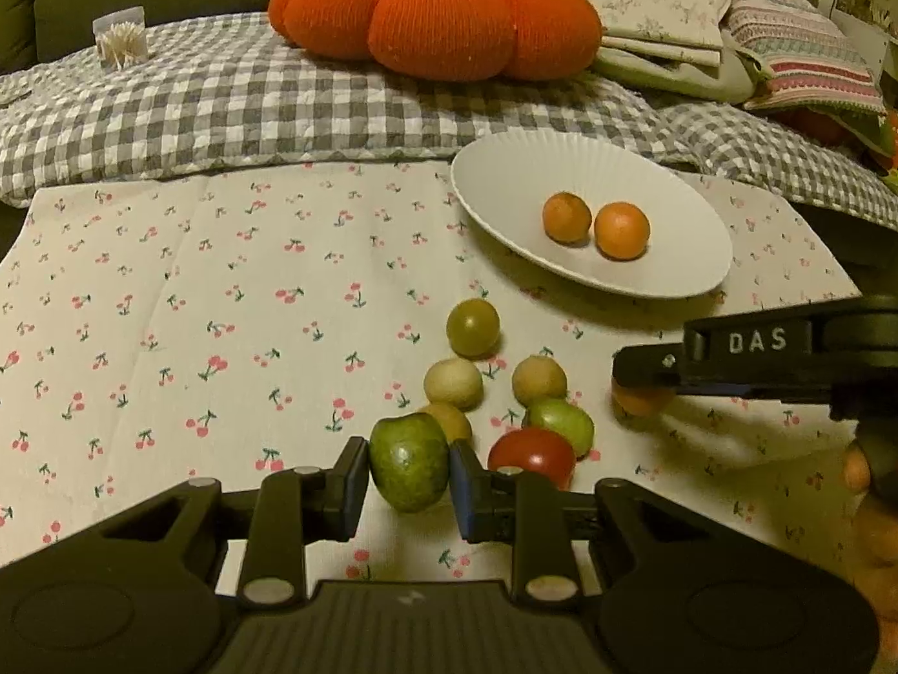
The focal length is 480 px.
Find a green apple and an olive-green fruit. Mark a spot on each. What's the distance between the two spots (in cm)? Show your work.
Green apple: at (410, 463), depth ≈ 13.6 cm
Olive-green fruit: at (472, 327), depth ≈ 24.8 cm
Offset in the image plane ≈ 5.2 cm
Depth offset = 24.8 − 13.6 = 11.2 cm
Distance = √(offset in the image plane² + depth offset²) = √(5.2² + 11.2²) = 12.3 cm
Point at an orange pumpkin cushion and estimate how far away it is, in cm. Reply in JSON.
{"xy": [436, 19], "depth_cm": 33.7}
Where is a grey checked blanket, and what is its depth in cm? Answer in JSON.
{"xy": [223, 96], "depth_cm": 37.1}
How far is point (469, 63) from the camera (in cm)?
36.3
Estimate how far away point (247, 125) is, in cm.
36.9
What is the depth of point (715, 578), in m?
0.055
